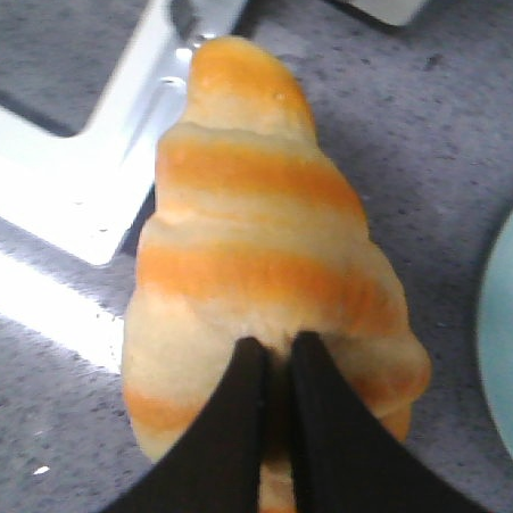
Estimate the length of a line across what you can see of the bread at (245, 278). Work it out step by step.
Physical size ≈ 6.4 cm
Opposite edges: (124, 338), (365, 219)
Size in pixels = sqrt((365 - 124)^2 + (338 - 219)^2) = 269 px
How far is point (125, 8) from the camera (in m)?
0.266
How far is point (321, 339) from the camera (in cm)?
11.7
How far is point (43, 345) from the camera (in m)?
0.253
